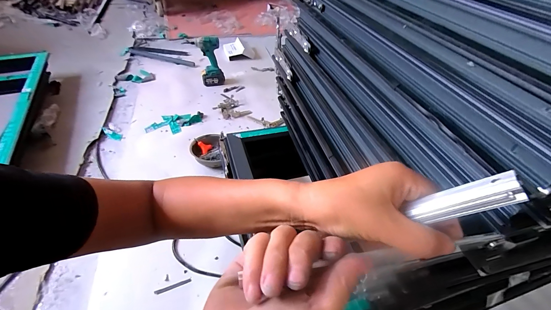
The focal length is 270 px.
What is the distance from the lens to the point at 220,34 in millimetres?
2235

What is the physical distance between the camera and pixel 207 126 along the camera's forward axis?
1.274m

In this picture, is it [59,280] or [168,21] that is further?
[168,21]

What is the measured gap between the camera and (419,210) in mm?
201

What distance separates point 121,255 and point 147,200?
1.889 ft

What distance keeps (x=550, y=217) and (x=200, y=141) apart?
3.434ft

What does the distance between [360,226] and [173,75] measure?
5.512 ft

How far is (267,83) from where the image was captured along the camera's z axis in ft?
5.186

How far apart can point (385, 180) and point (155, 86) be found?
5.269 feet

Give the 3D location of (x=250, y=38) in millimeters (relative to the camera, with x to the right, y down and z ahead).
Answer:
(-204, -939, 2137)

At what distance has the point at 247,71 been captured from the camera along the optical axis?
1.675 m

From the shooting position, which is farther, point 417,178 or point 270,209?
point 270,209

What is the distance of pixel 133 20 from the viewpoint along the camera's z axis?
7.044ft

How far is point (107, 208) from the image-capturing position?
300 mm

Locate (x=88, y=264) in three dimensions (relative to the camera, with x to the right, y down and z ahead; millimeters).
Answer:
(-541, 317, 768)

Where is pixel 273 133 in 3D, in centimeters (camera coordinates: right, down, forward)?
(-0.6, -6.4, 77.3)

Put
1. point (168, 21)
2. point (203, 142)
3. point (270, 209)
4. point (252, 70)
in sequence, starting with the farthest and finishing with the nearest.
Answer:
point (168, 21)
point (252, 70)
point (203, 142)
point (270, 209)

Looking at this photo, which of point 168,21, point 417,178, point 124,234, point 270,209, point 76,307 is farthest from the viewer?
point 168,21

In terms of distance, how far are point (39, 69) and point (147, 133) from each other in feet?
2.797

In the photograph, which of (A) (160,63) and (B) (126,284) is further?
(A) (160,63)

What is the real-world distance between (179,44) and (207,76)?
0.721 metres

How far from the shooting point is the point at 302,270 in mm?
175

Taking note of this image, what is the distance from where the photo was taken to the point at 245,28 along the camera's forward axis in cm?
231.8
